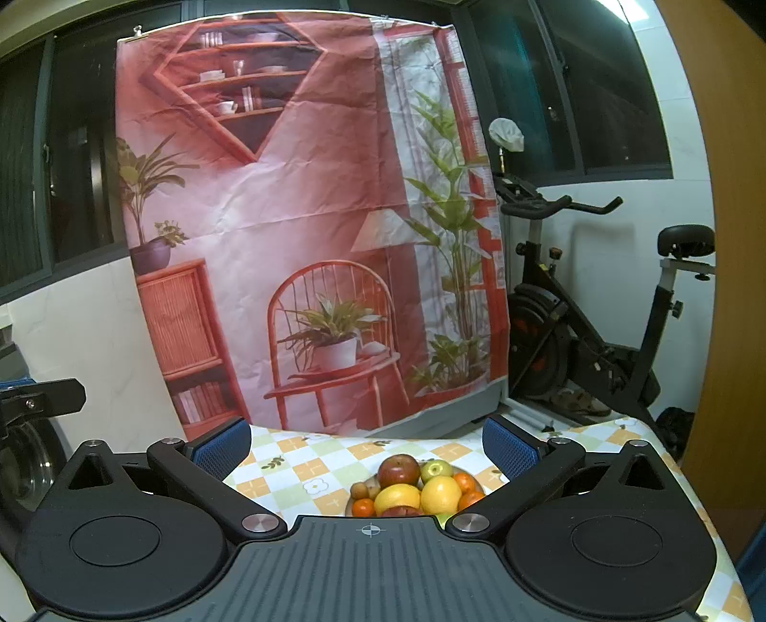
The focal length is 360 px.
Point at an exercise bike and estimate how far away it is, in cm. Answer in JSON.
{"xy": [589, 330], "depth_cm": 109.9}
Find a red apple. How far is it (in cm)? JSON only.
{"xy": [399, 470], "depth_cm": 48.4}
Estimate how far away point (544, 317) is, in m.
1.27
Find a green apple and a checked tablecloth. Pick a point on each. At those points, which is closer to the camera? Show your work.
Green apple: pixel (437, 469), depth ≈ 48.9 cm
Checked tablecloth: pixel (297, 472), depth ≈ 60.5 cm
Depths: 48.9 < 60.5
Closer to the camera: green apple
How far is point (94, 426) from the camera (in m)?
1.08
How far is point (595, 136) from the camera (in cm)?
116.6
